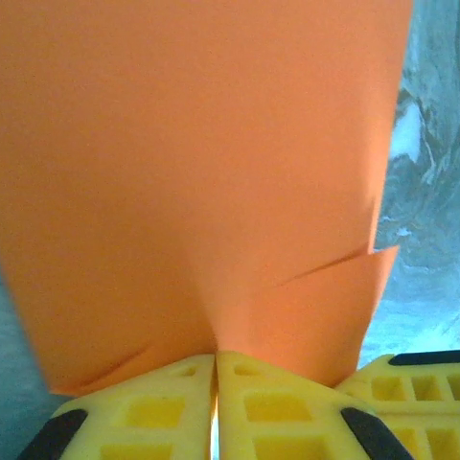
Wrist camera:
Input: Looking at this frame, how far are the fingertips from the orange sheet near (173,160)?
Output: About 0.054 m
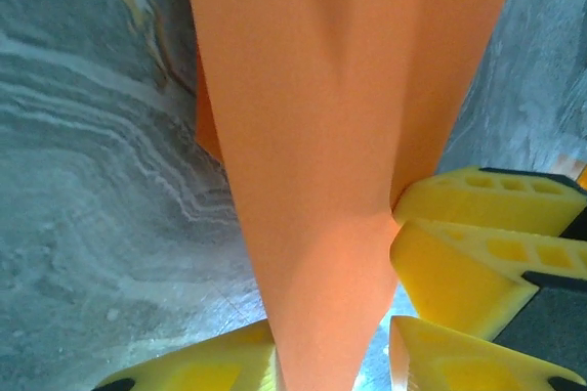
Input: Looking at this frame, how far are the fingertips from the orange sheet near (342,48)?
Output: About 0.064 m
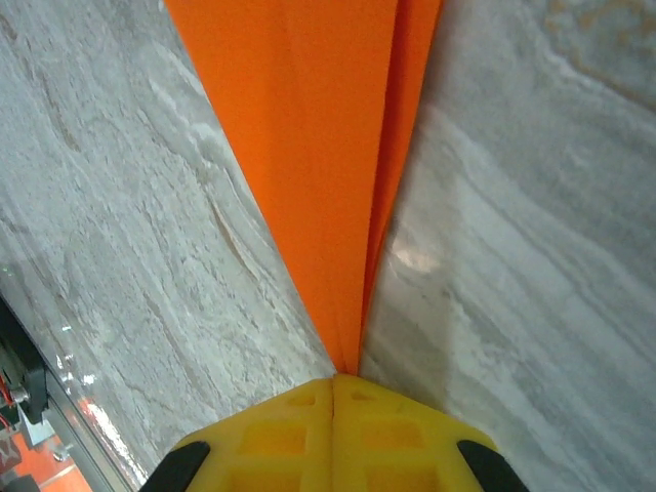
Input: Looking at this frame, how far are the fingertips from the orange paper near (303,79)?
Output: About 0.069 m
